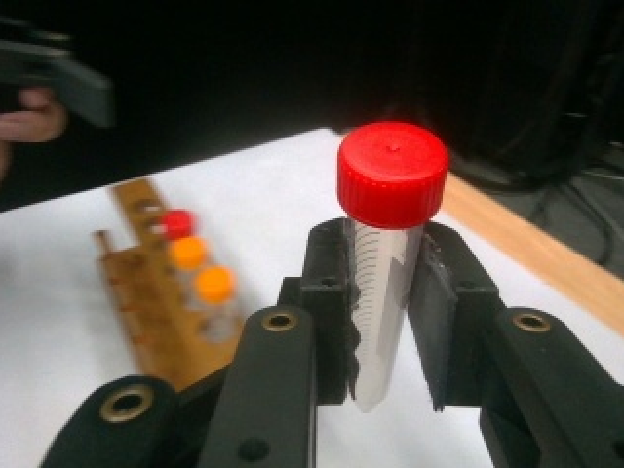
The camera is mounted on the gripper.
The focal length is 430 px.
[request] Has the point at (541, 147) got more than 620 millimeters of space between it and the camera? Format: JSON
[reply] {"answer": true}
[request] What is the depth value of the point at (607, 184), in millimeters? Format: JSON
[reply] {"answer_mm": 1670}
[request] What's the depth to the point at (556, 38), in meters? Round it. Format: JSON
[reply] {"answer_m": 1.21}
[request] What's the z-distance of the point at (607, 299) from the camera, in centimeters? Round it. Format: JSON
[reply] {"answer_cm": 42}
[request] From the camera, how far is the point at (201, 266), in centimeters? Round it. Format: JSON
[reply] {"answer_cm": 26}
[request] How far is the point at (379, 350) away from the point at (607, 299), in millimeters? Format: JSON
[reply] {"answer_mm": 432}
